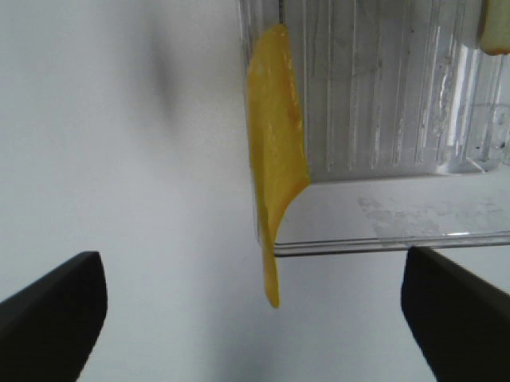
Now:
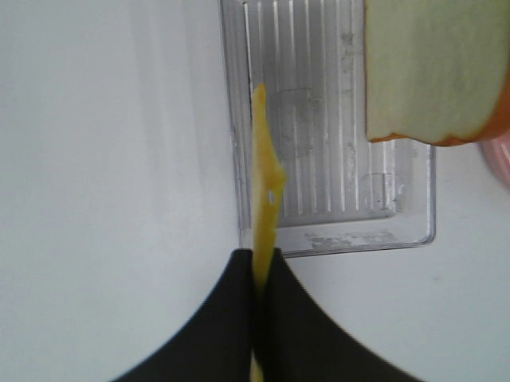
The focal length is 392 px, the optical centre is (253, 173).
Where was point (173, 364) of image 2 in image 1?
on the gripper
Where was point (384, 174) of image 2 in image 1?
[494, 106]
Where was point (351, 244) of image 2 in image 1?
[440, 231]
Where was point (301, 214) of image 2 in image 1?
[353, 166]
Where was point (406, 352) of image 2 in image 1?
hidden
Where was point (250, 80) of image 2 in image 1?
out of view
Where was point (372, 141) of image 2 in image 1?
[492, 52]
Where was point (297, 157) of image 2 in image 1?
[355, 77]
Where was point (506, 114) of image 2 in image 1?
out of view
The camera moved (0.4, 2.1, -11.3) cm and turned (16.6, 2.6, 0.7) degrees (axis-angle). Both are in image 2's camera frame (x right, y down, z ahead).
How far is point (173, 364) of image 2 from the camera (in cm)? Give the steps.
In image 1: it moves with the camera, so can't triangulate
Estimated depth ≈ 6.3 cm
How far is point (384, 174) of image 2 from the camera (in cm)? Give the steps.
In image 1: (494, 106)
Lens distortion: small
Corrected for the turn = (494, 106) rotated by (-16.6, -2.6, -0.7) degrees = (468, 218)
Shift in x = 468 - 384 = 84 px
Pixels from centre = 468 - 253 = 215 px
Depth = (focal length * move right - pixels from centre * move ahead) / shift = (392 * 0.4 - 215 * (-11.3)) / 84 = (156.8 - (-2429.5)) / 84 = 2586.3 / 84 = 30.8 cm
